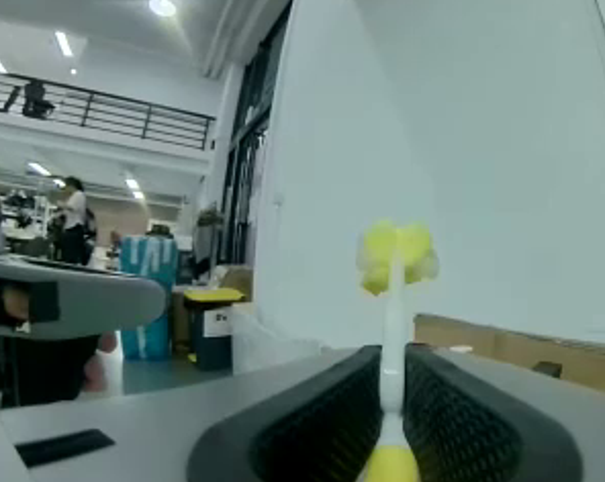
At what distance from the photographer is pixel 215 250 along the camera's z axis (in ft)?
16.230

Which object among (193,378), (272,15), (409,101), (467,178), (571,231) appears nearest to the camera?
(571,231)

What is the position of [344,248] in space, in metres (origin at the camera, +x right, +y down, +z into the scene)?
(0.175, 0.033, 1.320)

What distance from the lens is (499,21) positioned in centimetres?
64.6

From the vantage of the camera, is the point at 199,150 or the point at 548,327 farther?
the point at 199,150

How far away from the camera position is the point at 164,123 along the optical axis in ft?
20.140

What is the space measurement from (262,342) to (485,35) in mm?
1593

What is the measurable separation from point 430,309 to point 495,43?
32.98 inches

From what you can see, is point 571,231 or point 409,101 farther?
point 409,101

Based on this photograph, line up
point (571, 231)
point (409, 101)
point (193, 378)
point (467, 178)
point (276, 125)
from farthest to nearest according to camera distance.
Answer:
1. point (276, 125)
2. point (193, 378)
3. point (409, 101)
4. point (467, 178)
5. point (571, 231)

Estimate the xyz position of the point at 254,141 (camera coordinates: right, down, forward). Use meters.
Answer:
(-0.714, -1.367, 4.311)

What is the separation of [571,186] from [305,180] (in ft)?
4.705

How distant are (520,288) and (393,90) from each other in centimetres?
90.4

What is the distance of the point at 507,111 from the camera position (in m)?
0.635

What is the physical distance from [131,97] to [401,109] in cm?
656.7

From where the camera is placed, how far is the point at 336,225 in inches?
55.50

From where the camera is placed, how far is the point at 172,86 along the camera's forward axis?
20.327 feet

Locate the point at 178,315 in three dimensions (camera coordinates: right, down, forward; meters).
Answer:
(-0.957, 0.575, 2.446)

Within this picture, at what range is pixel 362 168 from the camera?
125.3cm

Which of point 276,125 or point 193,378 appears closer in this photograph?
point 193,378

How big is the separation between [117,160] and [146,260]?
4.601 meters

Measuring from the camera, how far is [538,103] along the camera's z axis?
55.2cm

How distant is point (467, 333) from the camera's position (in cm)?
69.4
